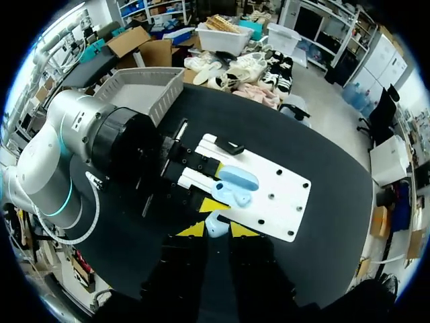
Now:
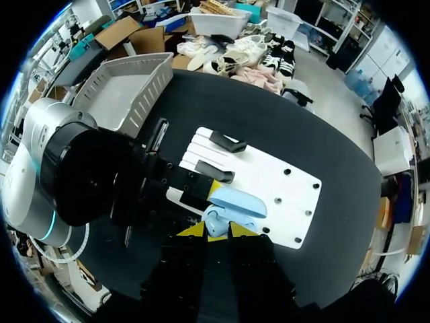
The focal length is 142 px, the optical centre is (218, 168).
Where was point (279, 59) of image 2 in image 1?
[277, 76]
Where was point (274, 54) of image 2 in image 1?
[273, 70]
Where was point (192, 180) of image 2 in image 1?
[205, 161]
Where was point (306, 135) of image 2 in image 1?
[296, 142]
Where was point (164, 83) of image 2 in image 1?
[176, 95]
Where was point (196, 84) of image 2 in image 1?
[202, 97]
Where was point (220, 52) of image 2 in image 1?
[224, 69]
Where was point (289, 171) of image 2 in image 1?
[280, 171]
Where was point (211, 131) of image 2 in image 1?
[215, 137]
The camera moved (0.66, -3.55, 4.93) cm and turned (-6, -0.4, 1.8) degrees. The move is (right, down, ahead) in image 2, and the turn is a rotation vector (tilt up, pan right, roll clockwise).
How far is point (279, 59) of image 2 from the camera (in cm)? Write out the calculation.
Match in image 1: (277, 76)
Lens distortion: too large to triangulate
Depth ≈ 56.4 cm
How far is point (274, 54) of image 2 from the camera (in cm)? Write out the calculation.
Match in image 1: (273, 70)
Lens distortion: too large to triangulate
Depth ≈ 57.2 cm
